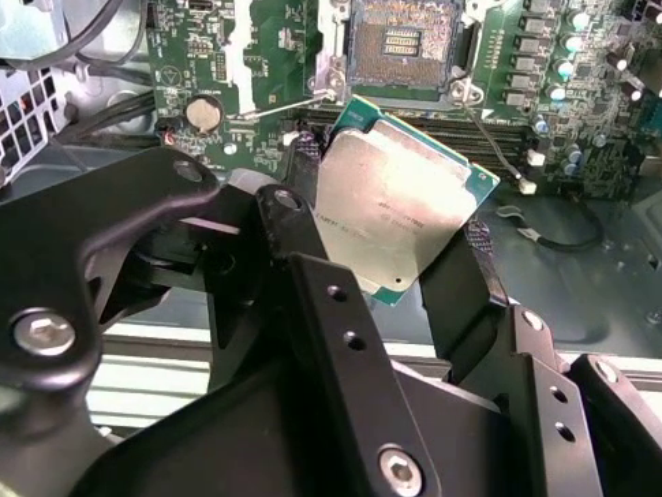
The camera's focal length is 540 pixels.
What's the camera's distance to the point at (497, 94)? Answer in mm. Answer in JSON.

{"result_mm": 311}

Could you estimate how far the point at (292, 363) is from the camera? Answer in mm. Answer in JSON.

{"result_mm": 81}

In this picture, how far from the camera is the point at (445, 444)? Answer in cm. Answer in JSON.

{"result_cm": 7.8}

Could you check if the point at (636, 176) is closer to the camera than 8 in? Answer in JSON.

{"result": false}

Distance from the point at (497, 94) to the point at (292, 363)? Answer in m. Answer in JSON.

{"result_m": 0.274}

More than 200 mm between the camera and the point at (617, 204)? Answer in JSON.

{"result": true}

